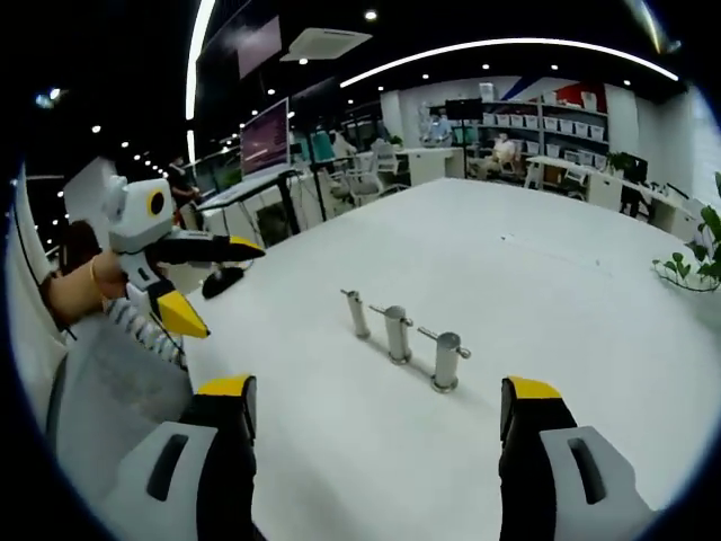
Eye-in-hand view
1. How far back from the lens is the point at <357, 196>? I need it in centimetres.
221.6
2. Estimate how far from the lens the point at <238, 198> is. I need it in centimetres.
52.9
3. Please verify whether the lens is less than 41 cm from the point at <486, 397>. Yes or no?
Yes.
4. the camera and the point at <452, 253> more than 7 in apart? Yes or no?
Yes.
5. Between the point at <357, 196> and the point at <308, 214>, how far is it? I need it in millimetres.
505
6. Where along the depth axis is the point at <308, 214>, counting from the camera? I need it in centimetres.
216.4
